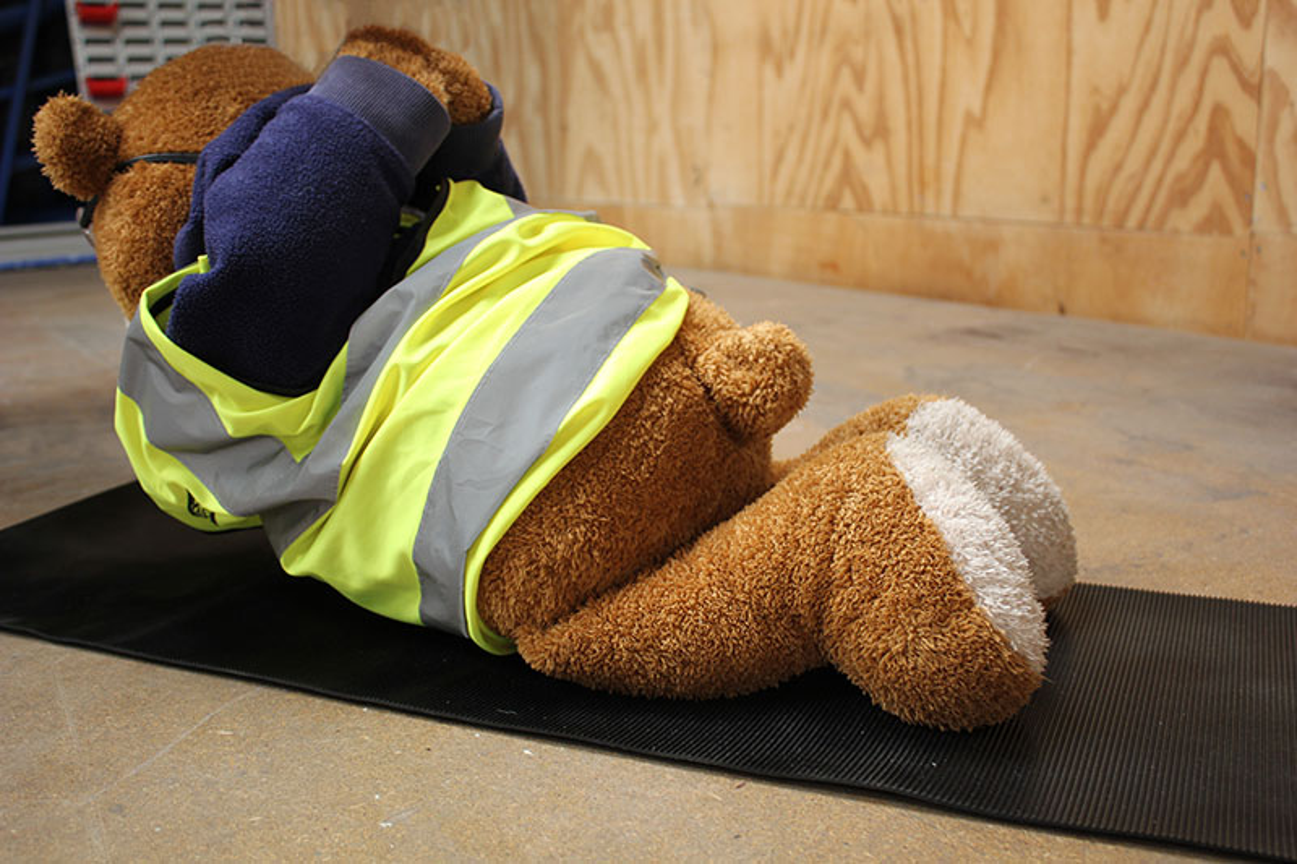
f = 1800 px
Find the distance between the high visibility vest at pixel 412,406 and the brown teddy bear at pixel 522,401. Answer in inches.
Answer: 2.9 in
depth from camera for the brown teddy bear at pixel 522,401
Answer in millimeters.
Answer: 1158 mm
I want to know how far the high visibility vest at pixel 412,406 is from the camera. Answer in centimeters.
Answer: 117.4 cm
